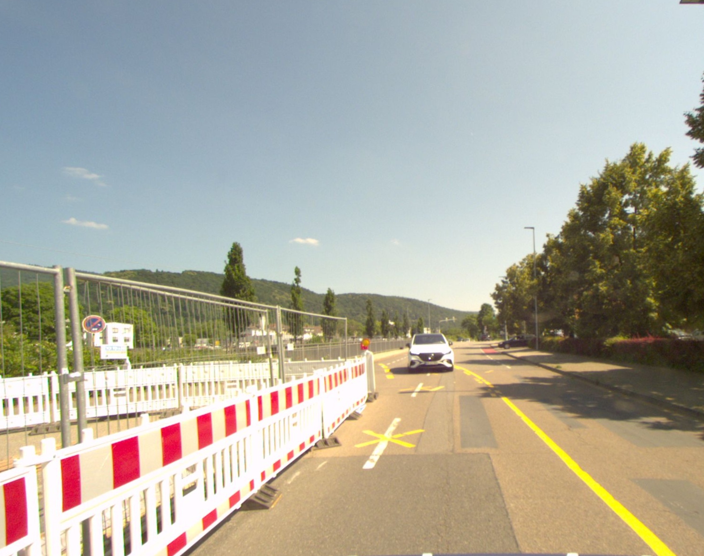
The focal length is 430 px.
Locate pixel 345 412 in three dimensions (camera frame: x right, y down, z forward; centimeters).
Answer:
(-7, 246, 769)

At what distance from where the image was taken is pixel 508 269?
51.2 meters

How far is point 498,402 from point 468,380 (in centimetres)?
505

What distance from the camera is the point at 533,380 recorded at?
45.7 feet

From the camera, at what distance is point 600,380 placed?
12191mm

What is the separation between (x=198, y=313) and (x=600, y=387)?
11.2 meters

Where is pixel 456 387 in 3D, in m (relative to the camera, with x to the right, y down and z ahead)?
(3.33, 3.41, 12.78)

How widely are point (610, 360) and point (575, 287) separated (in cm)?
620

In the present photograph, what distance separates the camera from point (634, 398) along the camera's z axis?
349 inches

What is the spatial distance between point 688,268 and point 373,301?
3802 cm

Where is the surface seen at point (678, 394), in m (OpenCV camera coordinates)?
(7.86, 2.73, 8.84)

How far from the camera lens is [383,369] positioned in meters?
22.2

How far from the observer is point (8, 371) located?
13.2m

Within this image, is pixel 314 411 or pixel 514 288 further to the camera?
pixel 514 288

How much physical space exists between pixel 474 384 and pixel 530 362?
954cm

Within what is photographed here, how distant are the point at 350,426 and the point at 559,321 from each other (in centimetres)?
2946

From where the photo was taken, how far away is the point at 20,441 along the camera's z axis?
8883 millimetres

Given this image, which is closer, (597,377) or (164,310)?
(164,310)

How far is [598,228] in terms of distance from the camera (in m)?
21.7

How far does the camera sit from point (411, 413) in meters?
8.89

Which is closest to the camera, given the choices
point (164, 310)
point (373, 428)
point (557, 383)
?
point (164, 310)

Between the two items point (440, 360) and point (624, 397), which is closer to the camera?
point (624, 397)

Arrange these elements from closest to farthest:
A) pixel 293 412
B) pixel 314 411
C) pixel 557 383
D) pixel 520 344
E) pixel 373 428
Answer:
pixel 293 412 < pixel 314 411 < pixel 373 428 < pixel 557 383 < pixel 520 344
